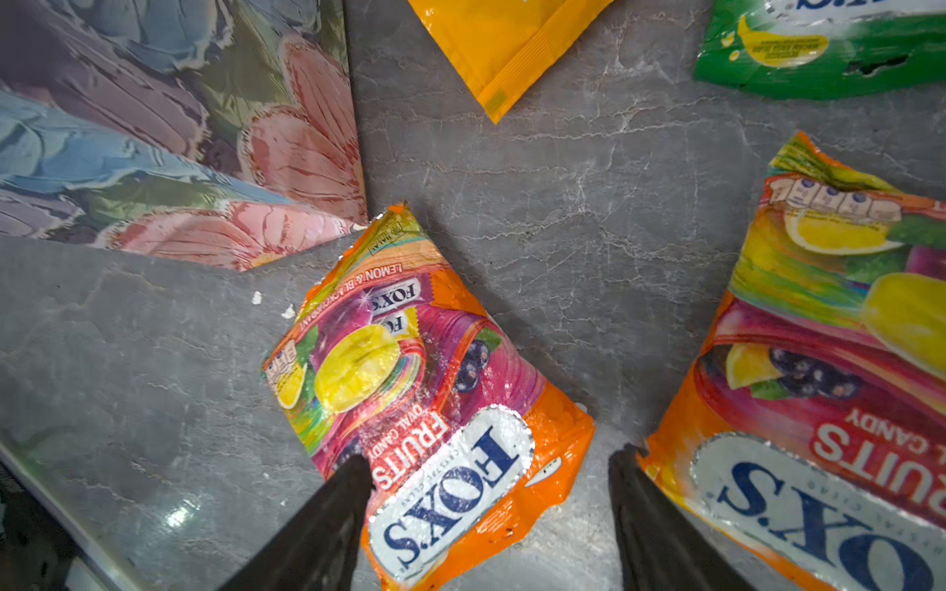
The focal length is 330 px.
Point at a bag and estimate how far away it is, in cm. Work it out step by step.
Position in the image: (399, 378)
Endpoints: (307, 295), (519, 539)
Size in pixels = √((519 - 307)² + (539 - 295)²) = 323 px
True size ≈ 15.8 cm
Depth = focal length · true size / size in pixels = 330 · 15.8 / 323 = 16.1 cm
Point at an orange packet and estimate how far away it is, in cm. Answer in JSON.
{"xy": [500, 40], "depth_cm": 15.3}
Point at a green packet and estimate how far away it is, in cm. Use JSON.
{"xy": [780, 48], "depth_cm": 14.2}
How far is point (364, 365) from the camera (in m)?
0.157
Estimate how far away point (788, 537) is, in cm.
11.8
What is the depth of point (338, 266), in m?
0.186
